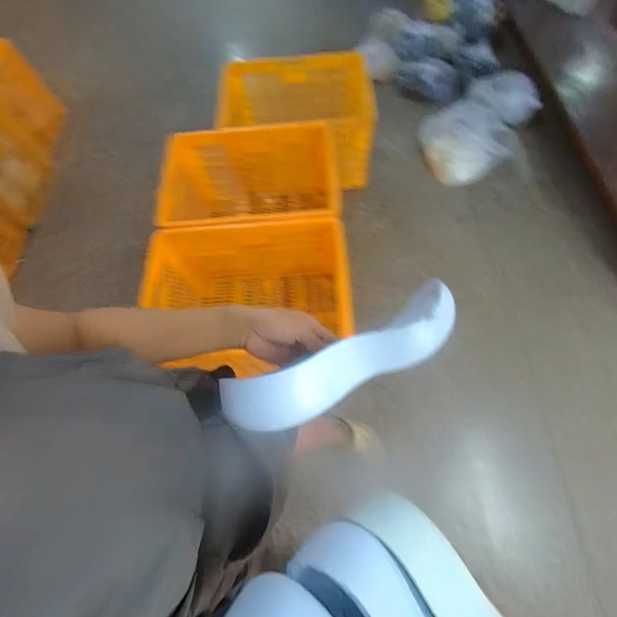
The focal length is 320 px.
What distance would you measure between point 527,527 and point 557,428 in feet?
1.223

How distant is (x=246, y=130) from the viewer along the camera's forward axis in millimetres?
1405

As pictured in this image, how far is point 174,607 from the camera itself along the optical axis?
24.3cm

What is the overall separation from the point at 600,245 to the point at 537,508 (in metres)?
1.187

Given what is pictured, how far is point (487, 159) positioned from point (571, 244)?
702 mm

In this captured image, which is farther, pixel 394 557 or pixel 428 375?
pixel 428 375

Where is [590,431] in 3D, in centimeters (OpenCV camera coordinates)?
(109.9, 47.4, 122.1)

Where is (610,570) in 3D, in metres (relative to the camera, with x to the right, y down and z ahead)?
(1.096, 0.943, 1.163)

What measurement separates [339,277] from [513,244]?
84.5 centimetres

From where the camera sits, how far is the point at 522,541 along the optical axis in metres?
1.114

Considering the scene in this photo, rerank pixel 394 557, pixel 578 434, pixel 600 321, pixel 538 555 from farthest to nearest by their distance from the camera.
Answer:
pixel 600 321
pixel 578 434
pixel 538 555
pixel 394 557

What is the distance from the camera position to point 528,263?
1.440 metres

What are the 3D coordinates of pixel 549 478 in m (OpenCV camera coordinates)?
(0.895, 0.625, 1.181)

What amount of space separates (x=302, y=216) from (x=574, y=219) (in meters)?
1.358

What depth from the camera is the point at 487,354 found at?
135.8 centimetres

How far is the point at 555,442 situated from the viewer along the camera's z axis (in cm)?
121.7

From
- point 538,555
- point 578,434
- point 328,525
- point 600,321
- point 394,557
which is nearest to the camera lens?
point 394,557

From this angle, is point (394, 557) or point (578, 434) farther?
point (578, 434)

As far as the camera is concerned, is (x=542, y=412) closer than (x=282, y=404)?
No

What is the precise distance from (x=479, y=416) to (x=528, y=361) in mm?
337

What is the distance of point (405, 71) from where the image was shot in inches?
90.04

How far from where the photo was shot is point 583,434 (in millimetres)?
1217

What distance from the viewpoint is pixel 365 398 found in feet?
4.105
